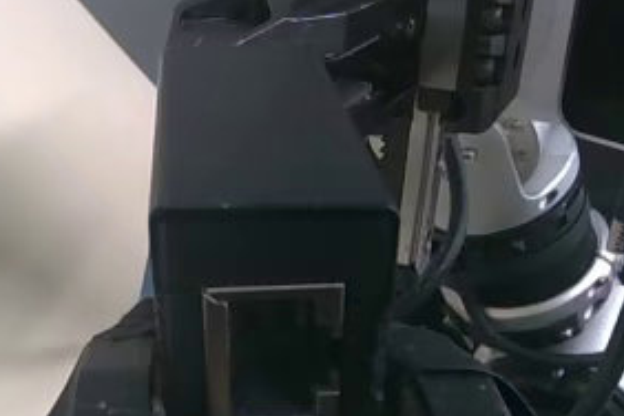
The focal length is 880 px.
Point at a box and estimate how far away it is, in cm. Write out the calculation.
Pixel: (273, 372)
Opposite edges: (160, 357), (375, 357)
Size in the image = 375 - 160 = 215 px
True size ≈ 1.8 cm
Depth = focal length × true size / size in the image = 880 × 1.8 / 215 = 7.4 cm
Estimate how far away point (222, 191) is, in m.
0.07
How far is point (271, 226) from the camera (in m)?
0.07
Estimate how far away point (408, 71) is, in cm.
16.0
